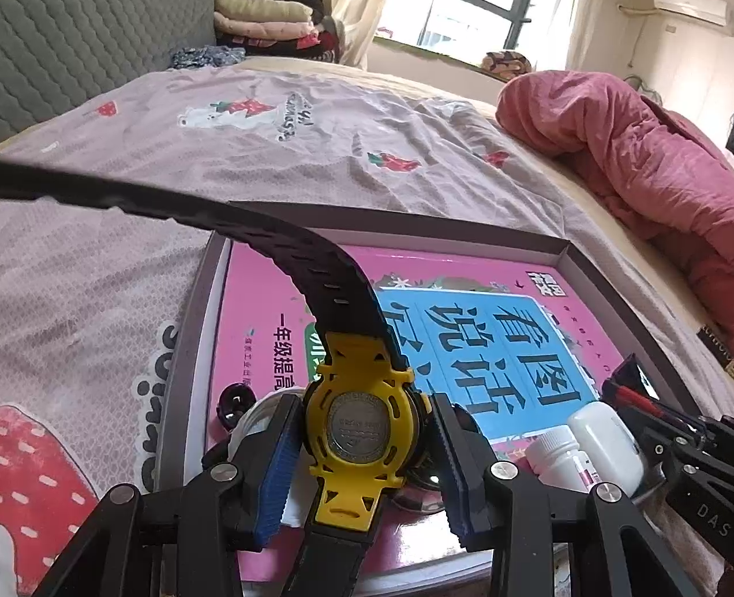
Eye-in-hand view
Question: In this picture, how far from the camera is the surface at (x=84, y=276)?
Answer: From where the picture was taken, the surface at (x=84, y=276) is about 17.1 centimeters away.

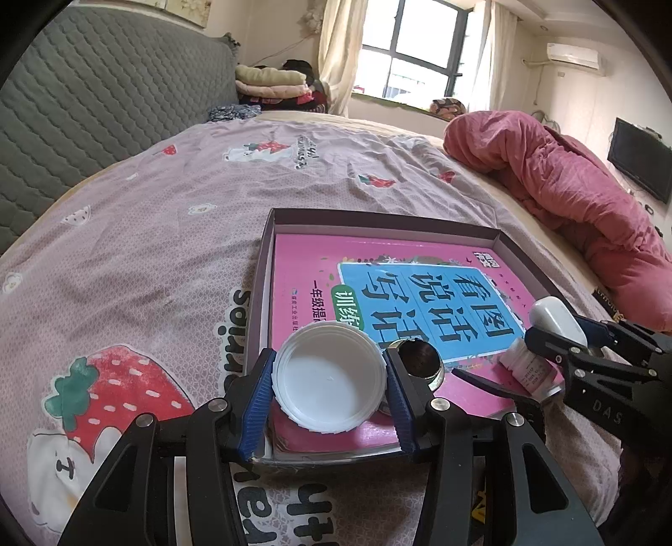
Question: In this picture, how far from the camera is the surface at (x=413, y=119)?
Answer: From where the picture was taken, the surface at (x=413, y=119) is about 236.6 centimeters away.

